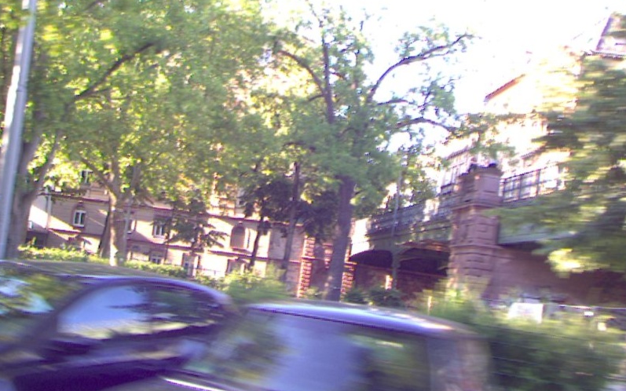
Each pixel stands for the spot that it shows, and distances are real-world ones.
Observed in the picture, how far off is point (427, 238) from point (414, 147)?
22.5 feet

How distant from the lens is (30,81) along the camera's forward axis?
18221 mm

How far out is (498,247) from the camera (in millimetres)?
35172

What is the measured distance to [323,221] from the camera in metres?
50.7

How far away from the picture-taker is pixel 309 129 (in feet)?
113

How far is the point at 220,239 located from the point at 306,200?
740 centimetres

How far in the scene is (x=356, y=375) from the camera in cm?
552

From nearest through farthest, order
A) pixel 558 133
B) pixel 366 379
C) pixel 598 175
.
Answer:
pixel 366 379 → pixel 558 133 → pixel 598 175

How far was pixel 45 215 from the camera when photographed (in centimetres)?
6620

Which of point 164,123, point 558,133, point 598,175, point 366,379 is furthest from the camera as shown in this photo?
point 164,123

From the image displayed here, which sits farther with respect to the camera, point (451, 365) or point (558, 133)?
point (558, 133)

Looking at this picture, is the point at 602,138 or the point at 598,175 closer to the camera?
the point at 602,138

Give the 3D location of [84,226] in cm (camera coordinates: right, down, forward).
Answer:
(-1974, 254, 6568)

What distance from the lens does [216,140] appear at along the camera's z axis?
37759 millimetres

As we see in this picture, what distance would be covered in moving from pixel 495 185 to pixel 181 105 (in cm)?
1434

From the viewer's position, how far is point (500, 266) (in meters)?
35.2

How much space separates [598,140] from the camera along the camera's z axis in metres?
11.6

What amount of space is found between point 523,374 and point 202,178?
34.0 metres

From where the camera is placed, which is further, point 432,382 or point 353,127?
point 353,127

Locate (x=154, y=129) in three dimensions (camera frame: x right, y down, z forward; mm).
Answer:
(-6339, -2496, 30780)

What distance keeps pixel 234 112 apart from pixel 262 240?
2644 centimetres

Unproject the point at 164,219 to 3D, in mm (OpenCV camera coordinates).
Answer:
(-10782, 1669, 55507)

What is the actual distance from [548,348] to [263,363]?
6.72 meters
